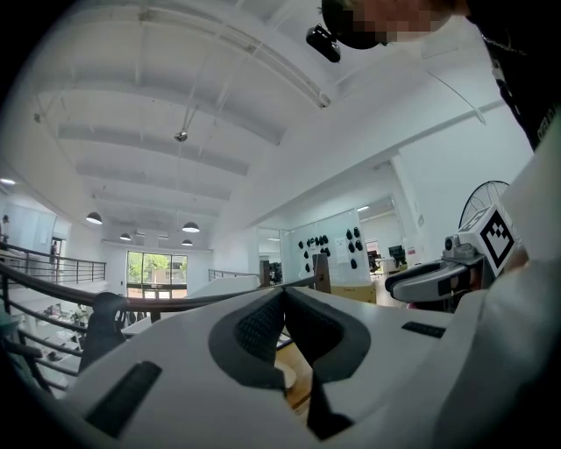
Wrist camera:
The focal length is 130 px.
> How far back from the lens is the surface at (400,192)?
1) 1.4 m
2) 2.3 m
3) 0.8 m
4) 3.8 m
2
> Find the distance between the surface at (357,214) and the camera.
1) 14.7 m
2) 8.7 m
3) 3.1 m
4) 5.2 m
3
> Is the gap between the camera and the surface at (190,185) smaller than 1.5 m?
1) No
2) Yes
1
